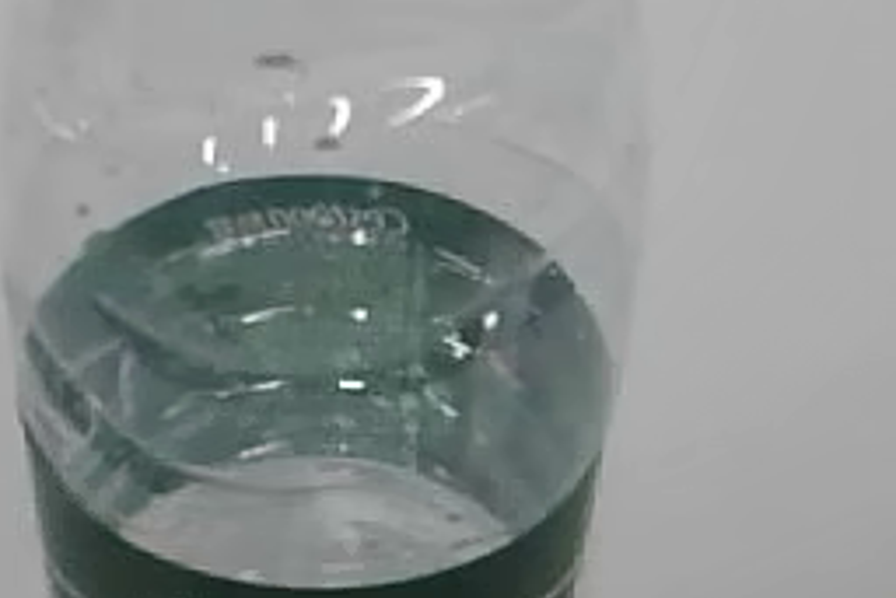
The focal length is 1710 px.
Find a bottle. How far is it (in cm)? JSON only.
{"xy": [330, 96], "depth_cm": 33.8}
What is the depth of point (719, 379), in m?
0.283
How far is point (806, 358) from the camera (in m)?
0.288
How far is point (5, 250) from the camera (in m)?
0.298
